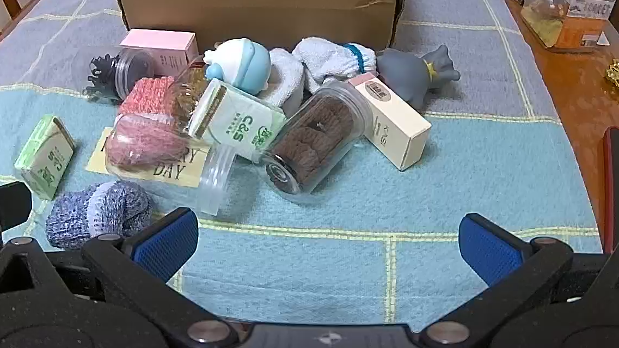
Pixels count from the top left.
<question>Which of the blue speckled sock seen at <109, 207> or the grey plush toy would a right-to-left scan of the image pass over second?</question>
<answer>the blue speckled sock</answer>
<question>If this photo is mirrored horizontally, which side of the blue speckled sock seen at <109, 207> will the grey plush toy be on, left or right?</question>
<answer>left</answer>
